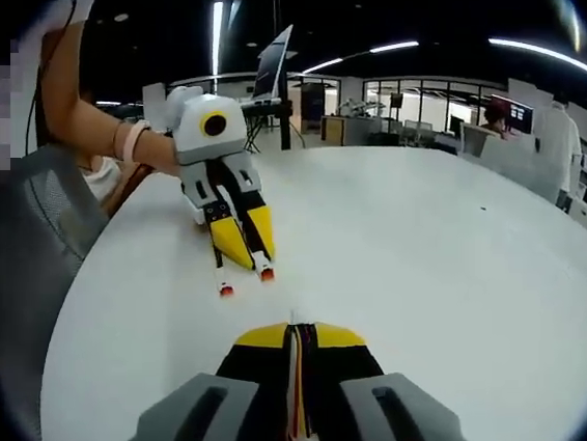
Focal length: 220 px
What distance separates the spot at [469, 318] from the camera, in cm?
Close to 11.3 cm.

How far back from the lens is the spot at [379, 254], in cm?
Depth: 19.0 cm.

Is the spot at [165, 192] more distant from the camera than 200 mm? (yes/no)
yes

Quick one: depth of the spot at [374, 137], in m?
I'd estimate 4.690 m.

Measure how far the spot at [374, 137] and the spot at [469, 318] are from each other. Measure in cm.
I'd say 532.8 cm.

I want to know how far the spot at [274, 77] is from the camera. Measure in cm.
It's about 52.1 cm away.

